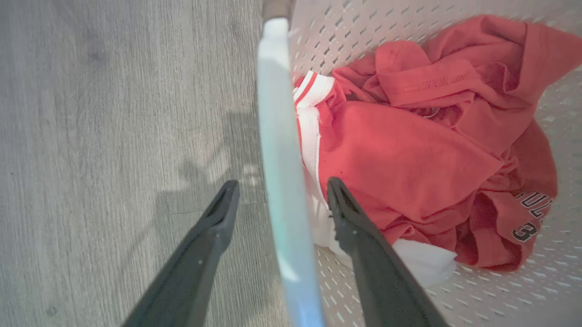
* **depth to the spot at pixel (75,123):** 0.21 metres
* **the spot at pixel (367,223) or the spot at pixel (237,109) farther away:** The spot at pixel (237,109)
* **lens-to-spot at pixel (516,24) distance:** 0.16 metres
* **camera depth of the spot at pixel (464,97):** 0.17 metres
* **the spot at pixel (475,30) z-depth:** 0.17 metres
